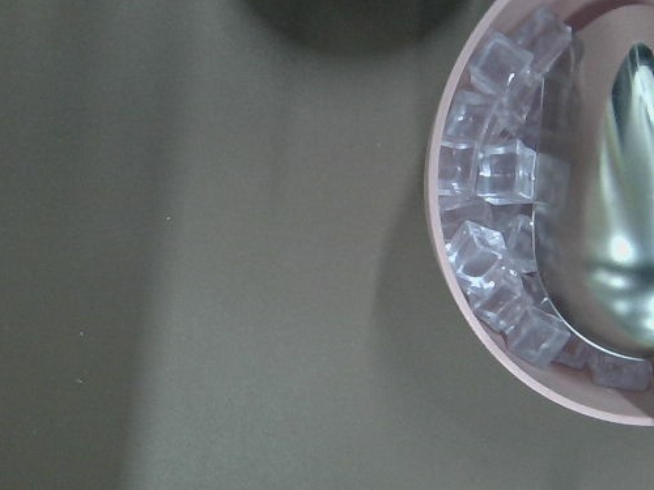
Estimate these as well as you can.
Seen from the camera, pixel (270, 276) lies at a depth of 32.2 centimetres.
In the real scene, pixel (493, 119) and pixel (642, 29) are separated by 7.2 centimetres, point to point.
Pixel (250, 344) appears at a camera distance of 32.3 centimetres.
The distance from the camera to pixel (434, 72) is 32.4 centimetres.
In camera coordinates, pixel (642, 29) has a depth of 26.1 centimetres.
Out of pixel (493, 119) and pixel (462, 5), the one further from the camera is pixel (462, 5).
